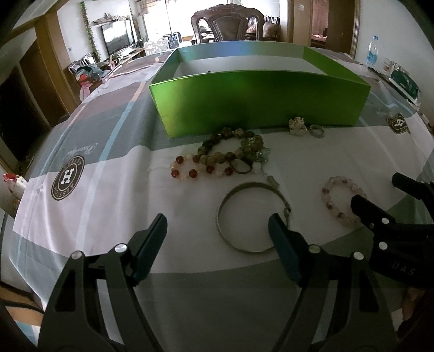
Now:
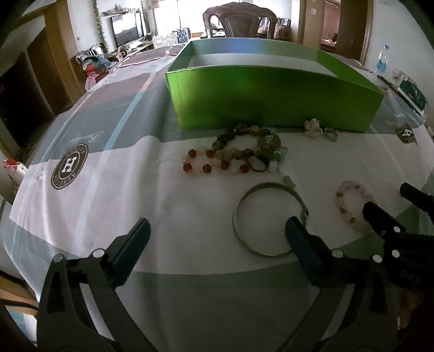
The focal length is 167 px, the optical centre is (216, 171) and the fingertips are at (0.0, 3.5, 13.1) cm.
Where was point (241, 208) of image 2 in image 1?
[224, 209]
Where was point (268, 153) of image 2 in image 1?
[250, 155]
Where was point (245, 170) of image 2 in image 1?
[229, 172]
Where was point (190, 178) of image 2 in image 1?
[178, 183]
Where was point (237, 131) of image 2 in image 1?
[222, 135]
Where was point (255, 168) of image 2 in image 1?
[238, 170]
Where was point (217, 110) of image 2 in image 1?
[203, 116]
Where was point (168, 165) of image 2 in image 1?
[158, 173]
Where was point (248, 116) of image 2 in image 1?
[234, 119]
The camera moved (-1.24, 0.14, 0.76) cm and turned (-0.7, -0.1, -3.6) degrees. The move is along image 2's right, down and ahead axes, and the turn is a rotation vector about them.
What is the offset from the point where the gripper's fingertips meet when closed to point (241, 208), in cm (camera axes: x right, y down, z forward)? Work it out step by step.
Same point in image 1: (224, 209)
Lens distortion: small
With the camera's turn undone = (224, 209) rotated by (0.7, 0.1, 3.6) degrees = (222, 207)
Parallax in x = 222 - 241 = -19 px
Pixels from centre = 222 - 216 = 6 px
Depth = (focal length * move right - pixels from centre * move ahead) / parallax = (167 * (-1.24) - 6 * 0.76) / (-19) = (-207.08 - 4.56) / (-19) = -211.64 / (-19) = 11.1 cm
Right of the camera = (x - centre x) * depth / focal length = (241 - 216) * 11.1 / 167 = 1.7 cm
Down from the camera = (y - centre y) * depth / focal length = (208 - 171) * 11.1 / 167 = 2.5 cm
Offset = (right, down, depth) - fingertips = (1.7, 2.5, 11.1) - (0.0, 3.5, 13.1) = (1.7, -1.0, -2.0) cm
If I closed now, would that point be between the fingertips? maybe
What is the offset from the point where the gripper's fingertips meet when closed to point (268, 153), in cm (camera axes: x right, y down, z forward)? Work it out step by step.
Same point in image 1: (250, 155)
Lens distortion: small
With the camera's turn undone = (250, 155) rotated by (0.7, 0.1, 3.6) degrees = (251, 155)
Parallax in x = 251 - 268 = -17 px
Pixels from centre = 251 - 216 = 35 px
Depth = (focal length * move right - pixels from centre * move ahead) / parallax = (167 * (-1.24) - 35 * 0.76) / (-17) = (-207.08 - 26.6) / (-17) = -233.68 / (-17) = 13.7 cm
Right of the camera ~ 4.4 cm
Down from the camera ~ -1.6 cm
Offset = (right, down, depth) - fingertips = (4.4, -1.6, 13.7) - (0.0, 3.5, 13.1) = (4.4, -5.1, 0.6) cm
If I closed now, would that point be between the fingertips? no
